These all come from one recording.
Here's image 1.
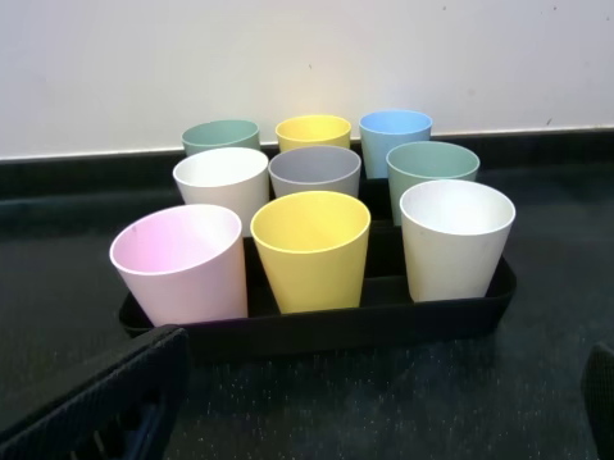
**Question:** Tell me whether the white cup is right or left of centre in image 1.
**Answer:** Right

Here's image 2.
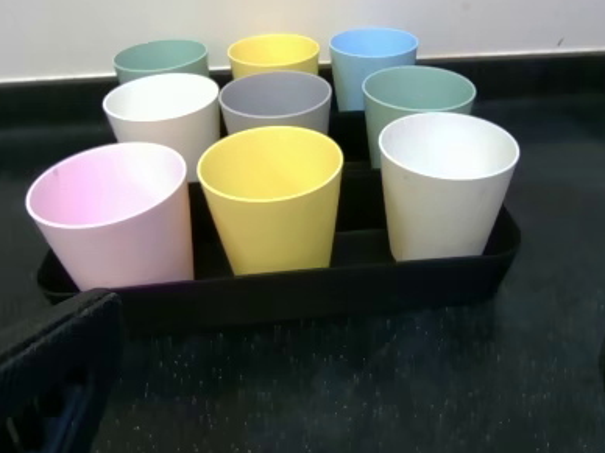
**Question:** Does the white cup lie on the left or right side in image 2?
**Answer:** Right

